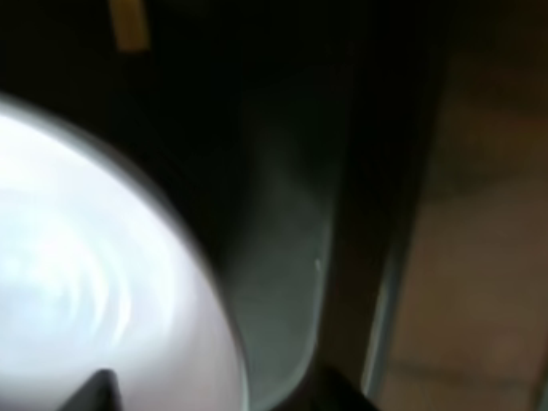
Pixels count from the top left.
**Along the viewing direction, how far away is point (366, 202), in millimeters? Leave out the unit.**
129

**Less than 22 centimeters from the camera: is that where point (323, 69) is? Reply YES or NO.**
YES

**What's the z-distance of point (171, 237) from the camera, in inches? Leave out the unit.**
3.4

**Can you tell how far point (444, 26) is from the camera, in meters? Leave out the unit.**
0.119

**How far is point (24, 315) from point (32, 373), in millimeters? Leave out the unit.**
18

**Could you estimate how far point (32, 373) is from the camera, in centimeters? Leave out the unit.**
13.1

